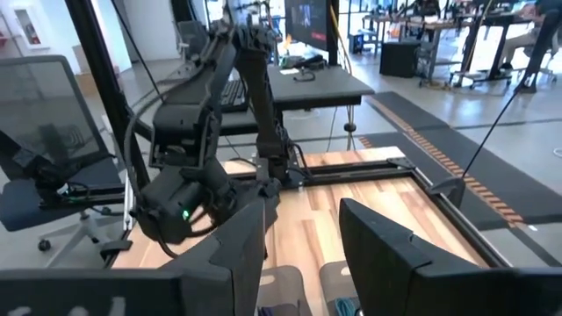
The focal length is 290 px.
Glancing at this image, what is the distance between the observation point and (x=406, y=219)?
0.651 m

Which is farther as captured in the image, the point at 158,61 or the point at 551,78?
the point at 158,61

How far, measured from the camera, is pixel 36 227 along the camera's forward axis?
2003mm

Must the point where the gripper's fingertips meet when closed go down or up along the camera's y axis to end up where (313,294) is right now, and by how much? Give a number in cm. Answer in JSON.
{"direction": "down", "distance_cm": 21.6}

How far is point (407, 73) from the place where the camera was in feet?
17.340

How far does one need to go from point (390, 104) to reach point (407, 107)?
0.728 ft

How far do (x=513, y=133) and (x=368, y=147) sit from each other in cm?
156.6

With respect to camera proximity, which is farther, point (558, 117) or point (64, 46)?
point (64, 46)

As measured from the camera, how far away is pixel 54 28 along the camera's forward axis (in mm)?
4461

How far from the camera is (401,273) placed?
0.062 metres

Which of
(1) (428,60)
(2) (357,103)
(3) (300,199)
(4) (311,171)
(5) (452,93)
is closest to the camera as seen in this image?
(3) (300,199)

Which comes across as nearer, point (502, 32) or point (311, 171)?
point (311, 171)

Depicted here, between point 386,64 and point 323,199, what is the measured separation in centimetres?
544.9

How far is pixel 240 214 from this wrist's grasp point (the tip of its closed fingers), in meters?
0.030

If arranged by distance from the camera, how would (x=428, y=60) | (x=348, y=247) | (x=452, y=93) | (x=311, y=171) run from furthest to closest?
(x=428, y=60) → (x=452, y=93) → (x=311, y=171) → (x=348, y=247)

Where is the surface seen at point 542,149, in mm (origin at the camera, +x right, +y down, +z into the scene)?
(2468, -103, 2647)

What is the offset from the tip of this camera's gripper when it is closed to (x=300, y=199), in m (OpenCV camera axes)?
(0.046, 0.082, 0.626)

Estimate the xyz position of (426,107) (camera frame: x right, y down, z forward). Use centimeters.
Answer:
(198.2, -71.2, 380.8)

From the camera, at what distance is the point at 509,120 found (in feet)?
10.719

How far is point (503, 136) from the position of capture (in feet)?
9.610

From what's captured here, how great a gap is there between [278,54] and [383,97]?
3.129 m

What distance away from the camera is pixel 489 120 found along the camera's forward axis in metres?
3.307

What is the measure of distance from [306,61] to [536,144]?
272.6cm

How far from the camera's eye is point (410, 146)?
2871mm

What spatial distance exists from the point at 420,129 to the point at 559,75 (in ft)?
10.599

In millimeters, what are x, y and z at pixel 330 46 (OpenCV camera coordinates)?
(180, -393, 984)

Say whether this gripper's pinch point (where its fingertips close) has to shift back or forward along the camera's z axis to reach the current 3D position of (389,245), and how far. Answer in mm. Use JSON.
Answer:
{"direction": "back", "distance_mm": 41}
